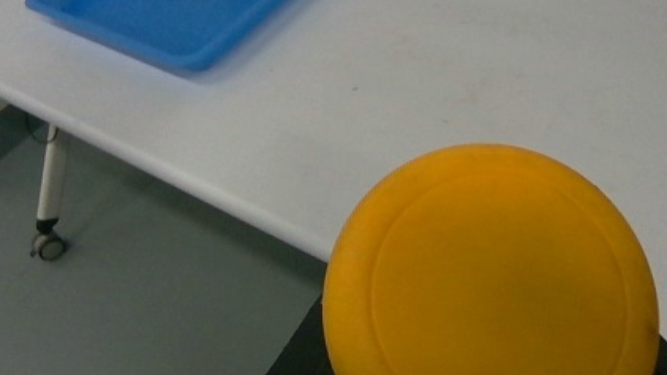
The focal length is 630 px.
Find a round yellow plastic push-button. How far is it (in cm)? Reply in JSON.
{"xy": [493, 326], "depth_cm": 6.9}
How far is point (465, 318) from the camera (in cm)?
6.9
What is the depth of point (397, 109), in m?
0.575
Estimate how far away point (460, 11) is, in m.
0.660
